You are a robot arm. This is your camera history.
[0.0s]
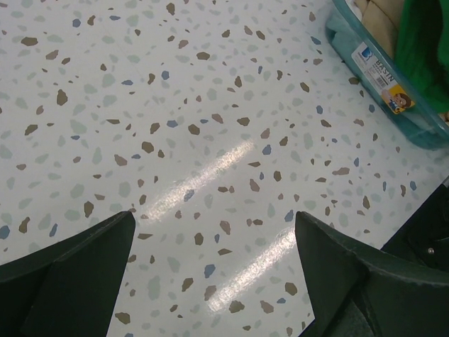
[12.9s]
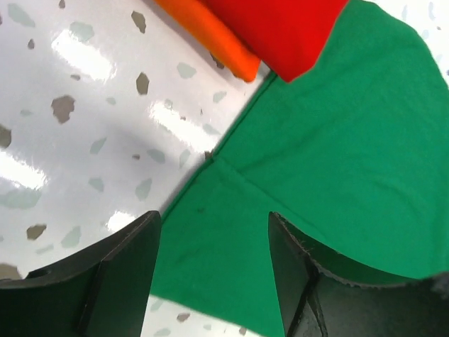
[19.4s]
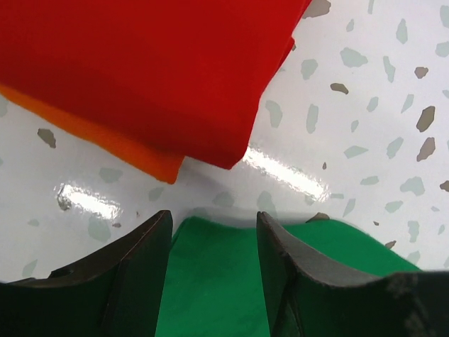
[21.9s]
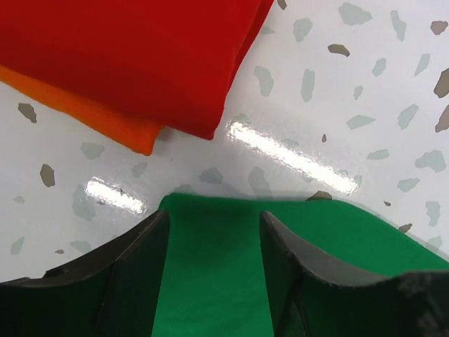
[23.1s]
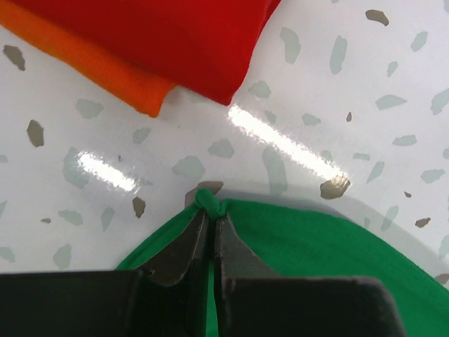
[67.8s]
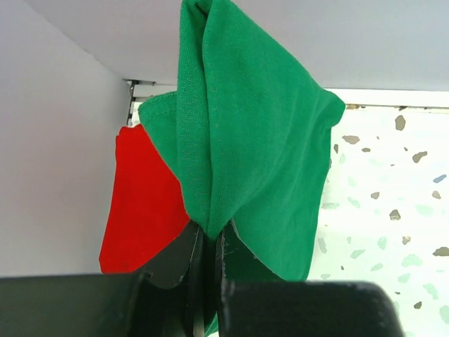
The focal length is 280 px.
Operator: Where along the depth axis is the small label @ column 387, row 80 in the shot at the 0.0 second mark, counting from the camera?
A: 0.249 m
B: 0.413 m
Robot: B
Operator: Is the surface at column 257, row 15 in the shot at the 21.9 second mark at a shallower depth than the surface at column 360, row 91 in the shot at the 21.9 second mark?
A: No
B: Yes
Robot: B
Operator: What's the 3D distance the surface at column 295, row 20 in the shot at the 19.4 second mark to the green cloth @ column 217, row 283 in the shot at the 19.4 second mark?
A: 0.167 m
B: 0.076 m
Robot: A
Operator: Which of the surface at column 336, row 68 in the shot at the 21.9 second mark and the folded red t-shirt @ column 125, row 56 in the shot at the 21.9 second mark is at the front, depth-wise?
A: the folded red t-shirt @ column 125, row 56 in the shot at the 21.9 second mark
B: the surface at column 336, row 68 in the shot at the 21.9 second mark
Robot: A
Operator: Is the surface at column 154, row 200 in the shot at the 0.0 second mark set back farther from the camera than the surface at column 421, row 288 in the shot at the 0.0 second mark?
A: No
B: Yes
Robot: B
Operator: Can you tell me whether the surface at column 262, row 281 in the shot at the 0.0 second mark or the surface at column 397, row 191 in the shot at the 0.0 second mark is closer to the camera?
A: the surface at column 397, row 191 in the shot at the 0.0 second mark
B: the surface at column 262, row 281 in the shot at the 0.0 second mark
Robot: B
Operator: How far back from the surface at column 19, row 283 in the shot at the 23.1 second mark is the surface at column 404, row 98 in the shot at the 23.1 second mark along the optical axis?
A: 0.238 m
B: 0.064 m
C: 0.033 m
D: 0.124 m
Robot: D
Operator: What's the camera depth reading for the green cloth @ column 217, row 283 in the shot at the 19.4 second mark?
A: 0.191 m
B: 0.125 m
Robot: A
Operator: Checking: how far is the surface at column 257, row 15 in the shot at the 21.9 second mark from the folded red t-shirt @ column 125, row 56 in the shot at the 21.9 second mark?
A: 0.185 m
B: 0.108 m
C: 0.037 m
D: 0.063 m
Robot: D
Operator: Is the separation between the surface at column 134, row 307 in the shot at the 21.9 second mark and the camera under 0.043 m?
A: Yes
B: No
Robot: B
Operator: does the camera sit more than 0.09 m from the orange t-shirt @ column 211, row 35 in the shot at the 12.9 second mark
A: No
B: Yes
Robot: B
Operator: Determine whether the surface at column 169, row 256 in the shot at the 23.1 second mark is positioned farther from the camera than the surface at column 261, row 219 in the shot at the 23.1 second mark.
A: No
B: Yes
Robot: A
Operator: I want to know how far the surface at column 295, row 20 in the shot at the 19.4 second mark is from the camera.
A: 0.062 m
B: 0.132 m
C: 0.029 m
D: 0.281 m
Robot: B
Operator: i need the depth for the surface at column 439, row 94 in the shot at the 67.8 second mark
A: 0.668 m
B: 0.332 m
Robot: B
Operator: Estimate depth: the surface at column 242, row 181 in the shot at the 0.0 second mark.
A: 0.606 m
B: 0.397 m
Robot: B
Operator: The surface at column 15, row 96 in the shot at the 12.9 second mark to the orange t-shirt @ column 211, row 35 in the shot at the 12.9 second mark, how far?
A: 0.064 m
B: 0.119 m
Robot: B
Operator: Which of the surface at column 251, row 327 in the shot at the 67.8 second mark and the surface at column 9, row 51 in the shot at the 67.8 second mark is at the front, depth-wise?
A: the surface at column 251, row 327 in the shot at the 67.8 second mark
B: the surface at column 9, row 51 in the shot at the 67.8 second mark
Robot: A
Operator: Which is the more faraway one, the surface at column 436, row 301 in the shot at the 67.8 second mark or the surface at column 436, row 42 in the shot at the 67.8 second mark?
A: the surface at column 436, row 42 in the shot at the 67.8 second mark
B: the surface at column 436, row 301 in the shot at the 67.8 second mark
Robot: B
